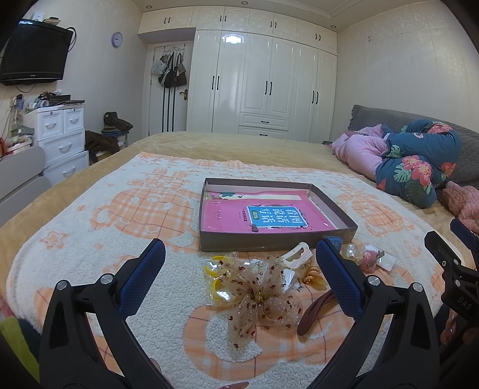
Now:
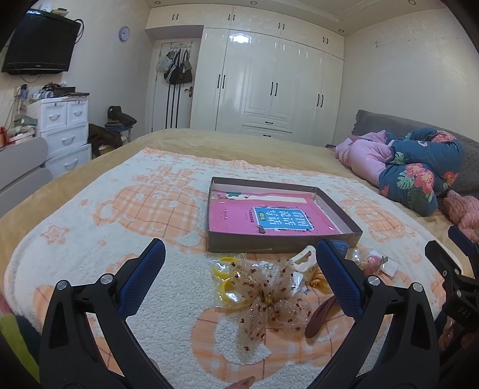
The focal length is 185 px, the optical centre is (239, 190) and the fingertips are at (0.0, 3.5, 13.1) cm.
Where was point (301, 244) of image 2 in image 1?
[295, 241]
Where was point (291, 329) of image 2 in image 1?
[282, 326]
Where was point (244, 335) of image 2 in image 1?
[233, 332]
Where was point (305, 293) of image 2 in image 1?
[298, 290]
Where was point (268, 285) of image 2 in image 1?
[258, 282]
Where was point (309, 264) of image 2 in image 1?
[301, 261]
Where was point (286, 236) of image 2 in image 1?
[279, 234]
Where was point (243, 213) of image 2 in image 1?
[237, 212]
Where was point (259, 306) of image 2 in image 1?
[248, 303]
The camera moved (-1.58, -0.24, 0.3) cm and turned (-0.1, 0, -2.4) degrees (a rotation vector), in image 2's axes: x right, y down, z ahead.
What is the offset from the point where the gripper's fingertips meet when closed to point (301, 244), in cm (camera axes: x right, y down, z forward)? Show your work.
Same point in image 1: (295, 241)
Lens distortion: small
With the camera's turn undone = (295, 241) rotated by (0.1, 0, 2.4) degrees = (293, 243)
Parallax in x = 293 - 301 = -8 px, too small to triangulate
Depth by eye ≈ 28.8 cm
Right of the camera ≈ 10.4 cm
Down from the camera ≈ 9.0 cm
From the fingertips = (right, down, depth) - fingertips = (10.4, 9.0, 28.8) - (0.0, 3.5, 13.1) = (10.4, 5.5, 15.7) cm
Between the fingers? no
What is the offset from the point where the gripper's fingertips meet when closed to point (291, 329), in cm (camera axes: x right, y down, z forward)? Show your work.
Same point in image 1: (282, 326)
Lens distortion: too large to triangulate
Depth by eye ≈ 14.8 cm
Right of the camera ≈ 5.5 cm
Down from the camera ≈ 14.6 cm
From the fingertips = (right, down, depth) - fingertips = (5.5, 14.6, 14.8) - (0.0, 3.5, 13.1) = (5.5, 11.1, 1.7) cm
Between the fingers? no
